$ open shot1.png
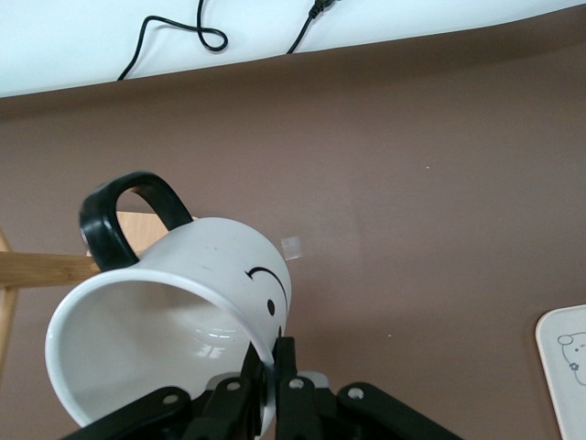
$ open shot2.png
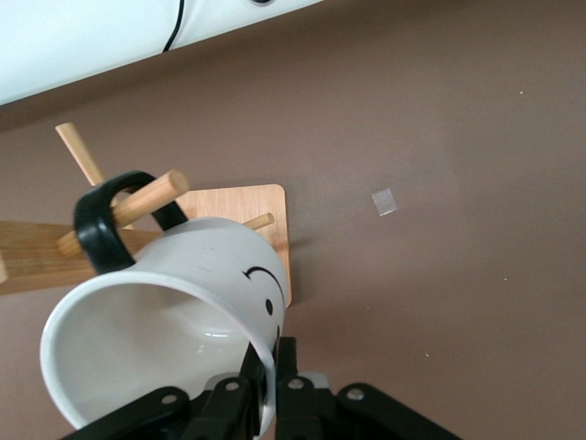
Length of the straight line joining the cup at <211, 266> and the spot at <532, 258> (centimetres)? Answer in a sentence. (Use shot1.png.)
The distance from the cup at <211, 266> to the spot at <532, 258> is 47.6 cm.

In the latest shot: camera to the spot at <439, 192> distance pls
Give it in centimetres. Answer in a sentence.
The distance from the camera to the spot at <439, 192> is 44.2 cm.

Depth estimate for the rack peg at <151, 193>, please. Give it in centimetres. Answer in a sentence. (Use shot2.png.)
Relative to the camera, the rack peg at <151, 193> sits at a depth of 12.5 cm.

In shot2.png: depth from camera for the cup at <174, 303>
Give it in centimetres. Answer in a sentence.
In camera coordinates, the cup at <174, 303> has a depth of 20.1 cm.

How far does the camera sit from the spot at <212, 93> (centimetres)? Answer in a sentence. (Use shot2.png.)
The range from the camera to the spot at <212, 93> is 48.3 cm.

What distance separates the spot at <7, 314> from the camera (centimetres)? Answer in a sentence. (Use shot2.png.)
The spot at <7, 314> is at a depth of 49.7 cm.

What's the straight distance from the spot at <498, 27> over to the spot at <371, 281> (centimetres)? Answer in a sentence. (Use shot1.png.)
The distance of the spot at <498, 27> from the spot at <371, 281> is about 41.0 cm.

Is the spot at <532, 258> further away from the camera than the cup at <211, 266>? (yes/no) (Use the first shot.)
yes

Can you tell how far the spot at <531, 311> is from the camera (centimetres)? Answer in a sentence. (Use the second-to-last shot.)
From where the picture was taken, the spot at <531, 311> is about 45.4 cm away.

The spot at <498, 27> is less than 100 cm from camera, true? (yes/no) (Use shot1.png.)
yes

